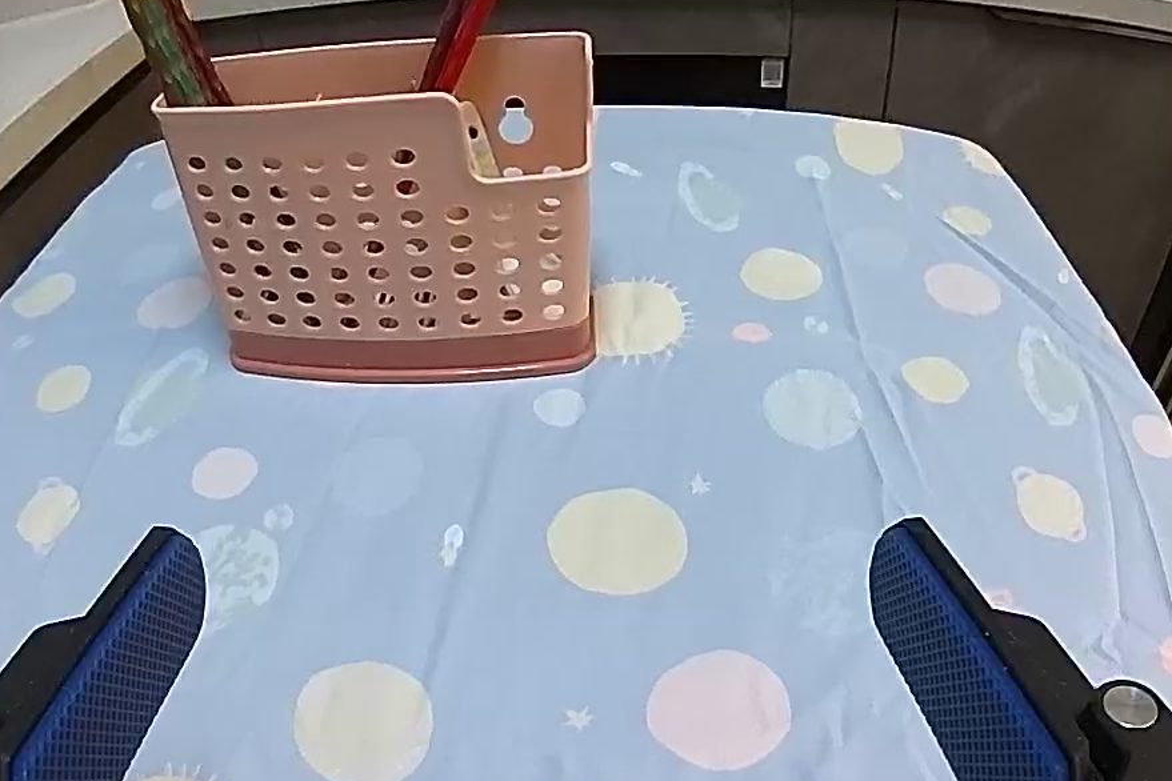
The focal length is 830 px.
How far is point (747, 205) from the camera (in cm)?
49.6
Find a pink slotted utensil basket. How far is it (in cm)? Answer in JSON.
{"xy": [359, 248], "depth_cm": 34.7}
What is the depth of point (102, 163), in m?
0.702
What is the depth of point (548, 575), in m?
0.300
